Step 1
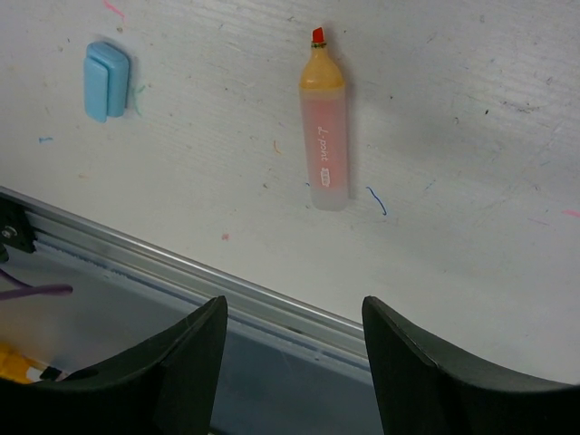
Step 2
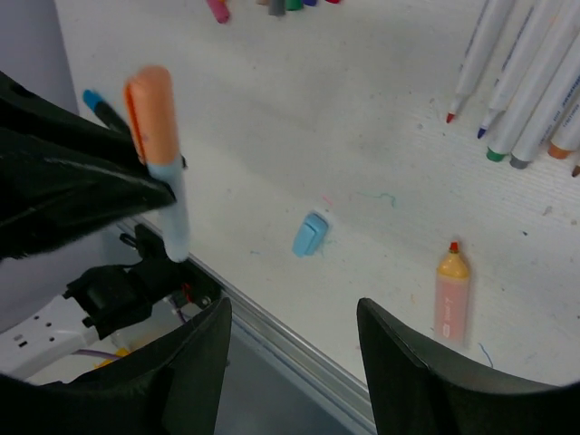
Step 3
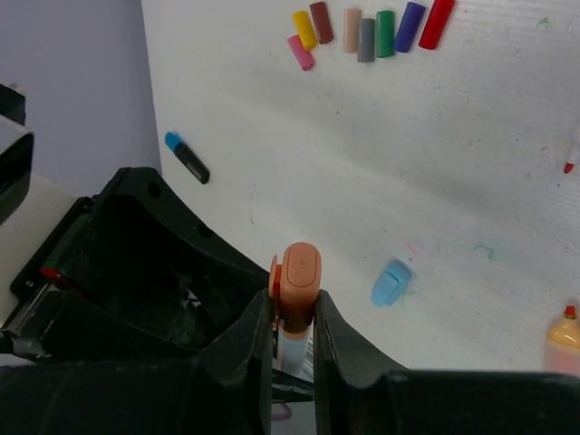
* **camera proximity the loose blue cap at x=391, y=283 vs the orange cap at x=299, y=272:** The orange cap.
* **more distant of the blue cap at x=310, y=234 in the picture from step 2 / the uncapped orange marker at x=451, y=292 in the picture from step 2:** The blue cap.
